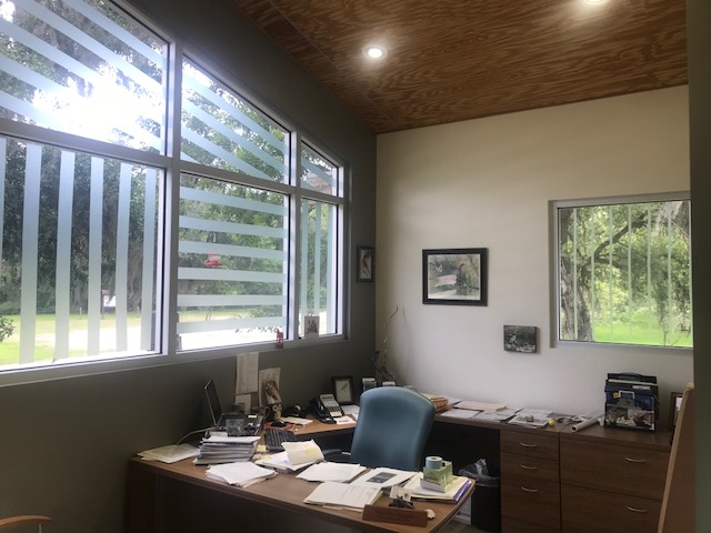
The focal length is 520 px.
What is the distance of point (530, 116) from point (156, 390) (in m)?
3.26

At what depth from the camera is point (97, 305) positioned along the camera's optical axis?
2719 millimetres

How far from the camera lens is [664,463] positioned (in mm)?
3000

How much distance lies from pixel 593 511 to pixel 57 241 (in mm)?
3355

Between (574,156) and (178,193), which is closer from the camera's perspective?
(178,193)

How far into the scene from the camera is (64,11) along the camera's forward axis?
2607 mm

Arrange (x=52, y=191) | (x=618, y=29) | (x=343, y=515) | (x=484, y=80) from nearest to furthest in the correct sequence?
1. (x=343, y=515)
2. (x=52, y=191)
3. (x=618, y=29)
4. (x=484, y=80)

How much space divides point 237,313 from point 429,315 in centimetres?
168

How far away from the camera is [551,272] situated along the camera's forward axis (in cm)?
390

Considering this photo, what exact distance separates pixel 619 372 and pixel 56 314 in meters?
3.48

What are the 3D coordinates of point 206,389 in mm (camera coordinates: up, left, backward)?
(-703, 856, -3006)

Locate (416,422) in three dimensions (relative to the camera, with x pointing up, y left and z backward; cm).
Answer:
(-83, -32, -278)

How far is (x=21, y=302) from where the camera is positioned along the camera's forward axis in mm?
2418

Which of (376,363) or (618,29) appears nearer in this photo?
(618,29)

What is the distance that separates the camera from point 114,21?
2.83m

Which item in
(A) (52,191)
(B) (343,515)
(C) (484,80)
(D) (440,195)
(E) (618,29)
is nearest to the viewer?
(B) (343,515)

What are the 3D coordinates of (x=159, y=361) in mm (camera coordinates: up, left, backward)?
(-528, 1090, -2916)

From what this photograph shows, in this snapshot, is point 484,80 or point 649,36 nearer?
point 649,36

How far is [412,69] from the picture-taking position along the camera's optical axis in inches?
144

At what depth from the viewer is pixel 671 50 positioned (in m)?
3.15

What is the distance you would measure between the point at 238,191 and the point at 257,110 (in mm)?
640

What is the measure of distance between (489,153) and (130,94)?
2643 mm

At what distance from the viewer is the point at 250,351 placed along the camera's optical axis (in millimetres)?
3461
